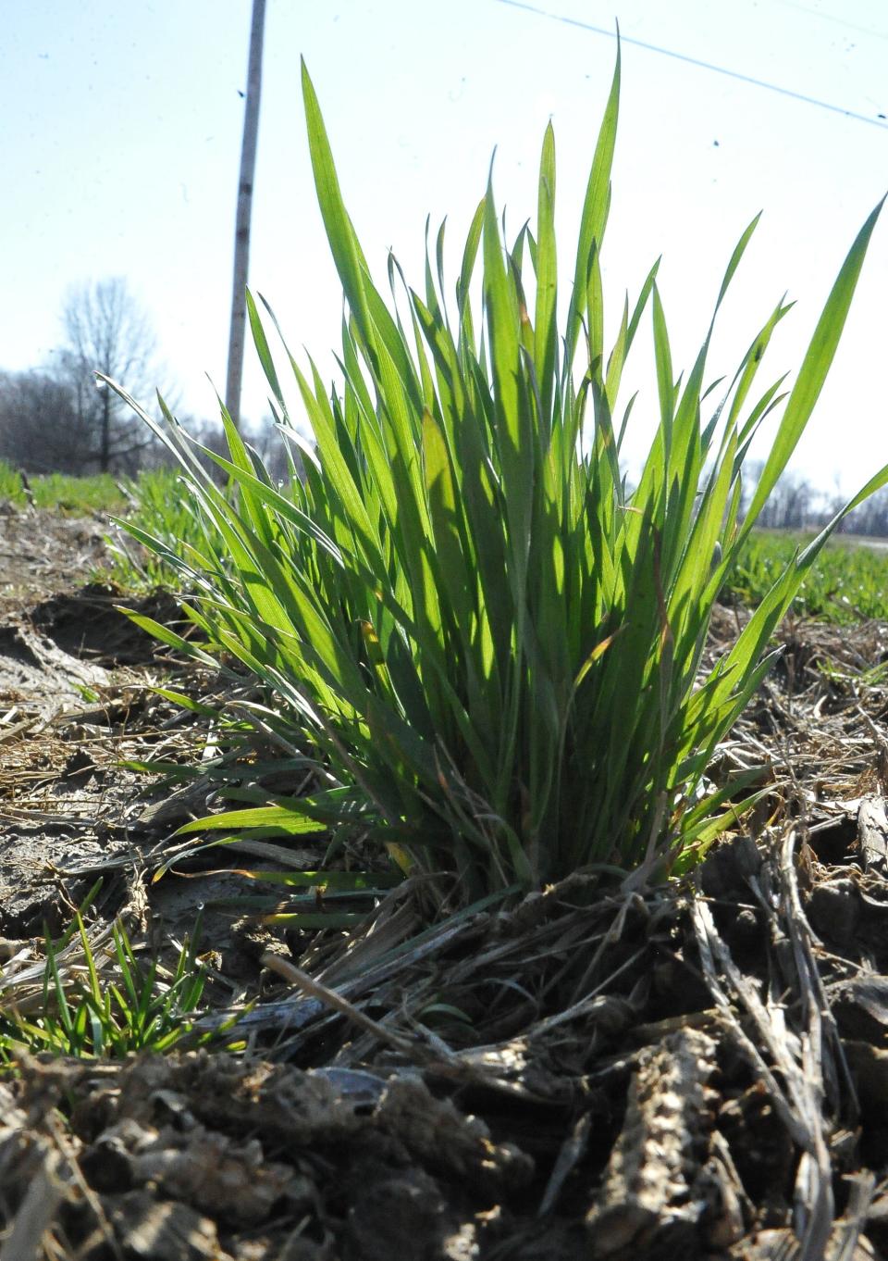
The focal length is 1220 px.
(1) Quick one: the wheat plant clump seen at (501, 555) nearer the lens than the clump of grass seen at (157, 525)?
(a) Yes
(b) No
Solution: a
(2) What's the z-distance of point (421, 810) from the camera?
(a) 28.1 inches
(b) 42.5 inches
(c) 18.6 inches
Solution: c
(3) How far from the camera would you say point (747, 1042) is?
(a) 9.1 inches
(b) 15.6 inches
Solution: b
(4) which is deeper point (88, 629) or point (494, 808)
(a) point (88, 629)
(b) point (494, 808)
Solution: a
